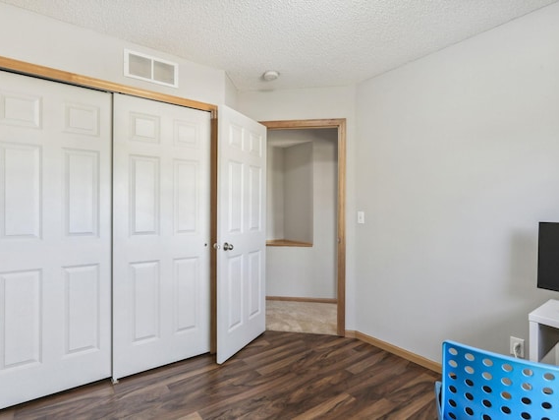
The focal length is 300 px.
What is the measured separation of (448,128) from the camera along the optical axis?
7.34 feet

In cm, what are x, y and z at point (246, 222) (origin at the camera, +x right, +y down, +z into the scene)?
(-30, 11, 265)

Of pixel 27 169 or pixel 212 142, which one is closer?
pixel 27 169

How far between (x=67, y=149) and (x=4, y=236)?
0.64 m

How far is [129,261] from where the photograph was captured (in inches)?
84.2

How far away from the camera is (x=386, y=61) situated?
246 centimetres

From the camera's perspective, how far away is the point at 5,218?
5.69 ft

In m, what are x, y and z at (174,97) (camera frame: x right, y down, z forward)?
(-0.82, -0.87, 2.30)

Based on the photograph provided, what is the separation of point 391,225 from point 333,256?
1588 millimetres

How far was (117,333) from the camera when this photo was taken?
2089mm

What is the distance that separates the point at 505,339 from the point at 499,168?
1.11 meters

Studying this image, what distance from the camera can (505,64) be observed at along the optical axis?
1.95 metres

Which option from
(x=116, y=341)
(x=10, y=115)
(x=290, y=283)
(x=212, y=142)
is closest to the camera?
(x=10, y=115)

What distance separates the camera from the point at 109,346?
208cm

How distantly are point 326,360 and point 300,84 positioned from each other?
8.19 ft

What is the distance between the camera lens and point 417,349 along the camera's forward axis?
2.44 metres

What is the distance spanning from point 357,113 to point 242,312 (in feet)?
7.06

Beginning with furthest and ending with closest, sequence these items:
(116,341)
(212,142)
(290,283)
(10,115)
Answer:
(290,283) → (212,142) → (116,341) → (10,115)

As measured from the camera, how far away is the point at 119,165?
2.09 m

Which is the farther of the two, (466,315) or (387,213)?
(387,213)

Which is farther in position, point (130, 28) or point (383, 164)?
point (383, 164)

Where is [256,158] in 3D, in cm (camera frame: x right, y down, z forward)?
(-21, -48, 279)

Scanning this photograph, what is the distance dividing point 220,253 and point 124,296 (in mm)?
744
